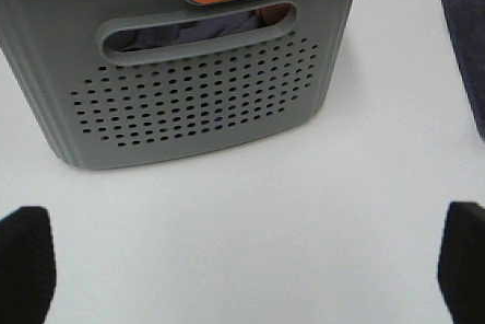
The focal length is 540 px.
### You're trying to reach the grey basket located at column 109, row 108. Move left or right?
left

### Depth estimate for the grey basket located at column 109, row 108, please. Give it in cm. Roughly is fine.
36

